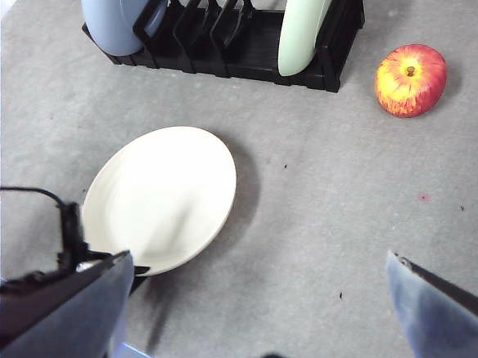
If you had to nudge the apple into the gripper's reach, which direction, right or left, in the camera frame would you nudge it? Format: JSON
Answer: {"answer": "left"}
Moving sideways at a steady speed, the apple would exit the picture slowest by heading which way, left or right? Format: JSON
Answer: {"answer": "left"}
